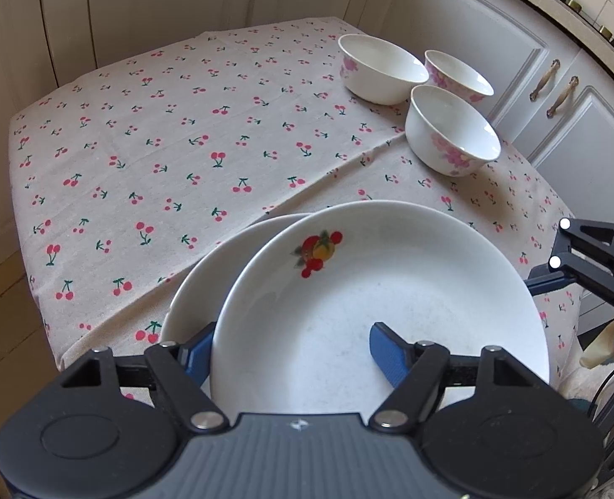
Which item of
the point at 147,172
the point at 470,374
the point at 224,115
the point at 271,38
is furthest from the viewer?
the point at 271,38

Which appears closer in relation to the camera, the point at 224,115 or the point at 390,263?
the point at 390,263

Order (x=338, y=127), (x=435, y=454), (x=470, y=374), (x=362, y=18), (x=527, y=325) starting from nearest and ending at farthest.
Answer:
(x=435, y=454) < (x=470, y=374) < (x=527, y=325) < (x=338, y=127) < (x=362, y=18)

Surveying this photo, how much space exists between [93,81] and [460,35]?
83.4 cm

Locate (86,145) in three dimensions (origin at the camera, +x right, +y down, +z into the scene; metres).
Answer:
(-0.196, -0.094, 0.218)

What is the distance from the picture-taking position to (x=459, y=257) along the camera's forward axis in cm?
17.0

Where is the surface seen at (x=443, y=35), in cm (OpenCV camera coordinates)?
(37.6, -58.6, 64.6)

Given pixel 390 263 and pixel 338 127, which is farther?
pixel 338 127

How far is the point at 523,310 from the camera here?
15.0 centimetres

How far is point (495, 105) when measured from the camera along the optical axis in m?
0.667

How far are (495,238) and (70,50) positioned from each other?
721mm

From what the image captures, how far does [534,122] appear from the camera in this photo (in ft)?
1.960

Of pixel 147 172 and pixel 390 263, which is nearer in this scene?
pixel 390 263

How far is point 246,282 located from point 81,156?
206 millimetres

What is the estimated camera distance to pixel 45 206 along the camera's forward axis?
0.184 m

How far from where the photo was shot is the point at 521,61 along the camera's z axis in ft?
1.757

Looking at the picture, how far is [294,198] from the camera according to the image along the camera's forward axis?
0.767 ft

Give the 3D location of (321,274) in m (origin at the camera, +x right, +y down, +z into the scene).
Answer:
(0.008, 0.013, 0.167)

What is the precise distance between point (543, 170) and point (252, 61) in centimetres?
76.8

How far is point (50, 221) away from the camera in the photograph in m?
0.181

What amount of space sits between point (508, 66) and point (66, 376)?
92.3 centimetres

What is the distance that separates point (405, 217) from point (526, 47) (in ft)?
2.490

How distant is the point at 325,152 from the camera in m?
0.273
